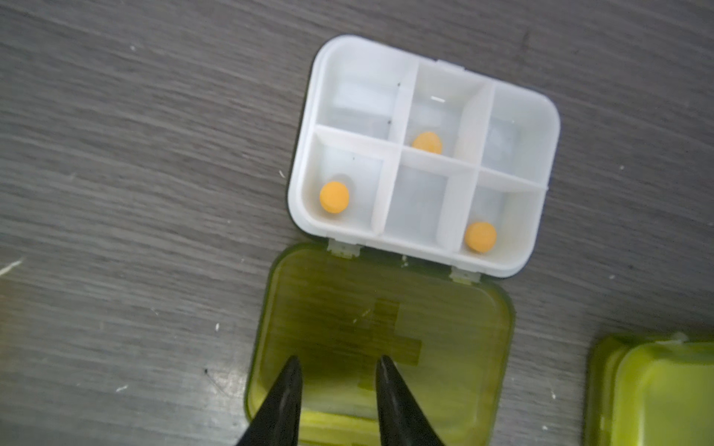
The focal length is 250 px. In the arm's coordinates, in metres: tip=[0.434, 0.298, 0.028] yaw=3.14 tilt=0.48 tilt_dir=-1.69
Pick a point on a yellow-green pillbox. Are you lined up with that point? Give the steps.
Yellow-green pillbox: pixel (425, 154)
Going straight down, the gripper lands at: (347, 355)
Error right in the picture ≈ 0.028 m
Error up in the picture ≈ 0.074 m
Picture right, in the arm's axes = (cos(yaw), sin(yaw)) = (cos(3.14), sin(3.14)) = (-1.000, 0.002)
Picture up, in the arm's axes = (-sin(yaw), cos(yaw)) = (-0.002, -1.000)
Move = error right × picture right + error up × picture up = 0.028 × (-1.000, 0.002) + 0.074 × (-0.002, -1.000) = (-0.028, -0.074) m
New position = tip + move = (0.434, 0.298) + (-0.028, -0.074) = (0.406, 0.224) m
Distance to move = √((-0.028)² + (-0.074)²) = 0.079 m
Lined up (within 0.02 m)? 0.079 ≥ 0.02, so no
